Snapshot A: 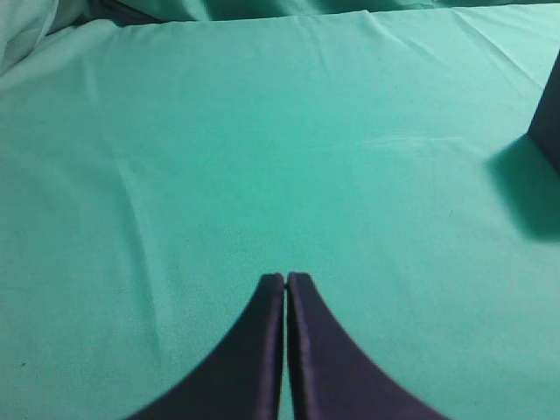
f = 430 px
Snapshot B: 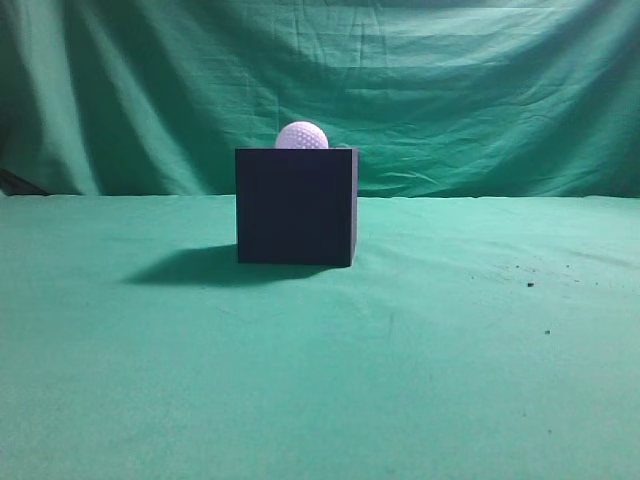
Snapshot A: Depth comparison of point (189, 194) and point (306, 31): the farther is point (306, 31).
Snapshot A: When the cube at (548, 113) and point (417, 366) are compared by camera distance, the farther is the cube at (548, 113).
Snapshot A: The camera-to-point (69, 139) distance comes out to 410mm.
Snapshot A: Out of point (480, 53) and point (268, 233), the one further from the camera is point (480, 53).
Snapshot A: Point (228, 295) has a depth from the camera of 278mm.
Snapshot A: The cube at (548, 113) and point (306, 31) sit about 314mm from each other.
